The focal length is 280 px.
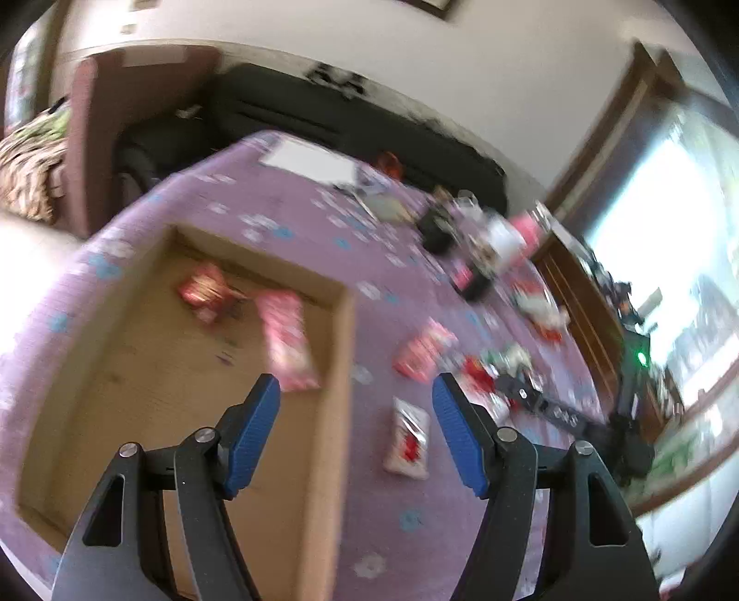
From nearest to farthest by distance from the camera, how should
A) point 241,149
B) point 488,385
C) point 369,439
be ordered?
point 369,439 < point 488,385 < point 241,149

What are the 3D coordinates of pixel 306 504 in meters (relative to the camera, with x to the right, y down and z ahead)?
(-0.034, 0.140, 0.160)

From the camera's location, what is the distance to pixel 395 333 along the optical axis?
31.8cm

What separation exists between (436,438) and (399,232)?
14.08 inches

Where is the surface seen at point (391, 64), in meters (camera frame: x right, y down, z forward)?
(0.201, -1.331, 1.168)

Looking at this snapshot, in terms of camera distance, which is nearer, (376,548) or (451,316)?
(376,548)

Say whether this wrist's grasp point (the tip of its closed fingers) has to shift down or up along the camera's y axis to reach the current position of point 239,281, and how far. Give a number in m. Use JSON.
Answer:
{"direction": "up", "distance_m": 0.056}

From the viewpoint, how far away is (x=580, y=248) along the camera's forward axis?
1092mm

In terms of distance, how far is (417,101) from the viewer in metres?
1.31

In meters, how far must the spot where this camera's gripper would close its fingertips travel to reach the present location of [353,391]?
0.12

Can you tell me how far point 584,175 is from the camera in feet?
3.80

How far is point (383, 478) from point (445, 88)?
1792 mm

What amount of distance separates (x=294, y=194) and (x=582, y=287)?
125.7 centimetres

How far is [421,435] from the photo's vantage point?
0.24 meters

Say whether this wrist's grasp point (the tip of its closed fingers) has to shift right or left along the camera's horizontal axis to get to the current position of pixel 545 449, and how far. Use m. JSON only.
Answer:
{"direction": "right", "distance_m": 0.060}

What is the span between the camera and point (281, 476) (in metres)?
0.17

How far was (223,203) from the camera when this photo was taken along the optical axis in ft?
1.09

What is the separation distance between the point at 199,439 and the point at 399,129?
157.3 centimetres

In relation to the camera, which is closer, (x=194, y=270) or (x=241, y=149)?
(x=194, y=270)

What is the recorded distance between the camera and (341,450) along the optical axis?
6.69 inches

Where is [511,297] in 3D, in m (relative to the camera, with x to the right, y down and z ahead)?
(0.314, -0.010, 0.514)

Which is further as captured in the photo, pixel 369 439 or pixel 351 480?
pixel 369 439

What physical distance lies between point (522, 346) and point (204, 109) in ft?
5.55

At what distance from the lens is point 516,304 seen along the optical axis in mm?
496

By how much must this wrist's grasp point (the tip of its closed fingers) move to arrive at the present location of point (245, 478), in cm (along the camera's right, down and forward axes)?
(-3.3, 1.8, -6.2)

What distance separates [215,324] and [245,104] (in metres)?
1.45

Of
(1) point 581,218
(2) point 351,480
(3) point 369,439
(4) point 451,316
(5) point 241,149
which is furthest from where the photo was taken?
(1) point 581,218
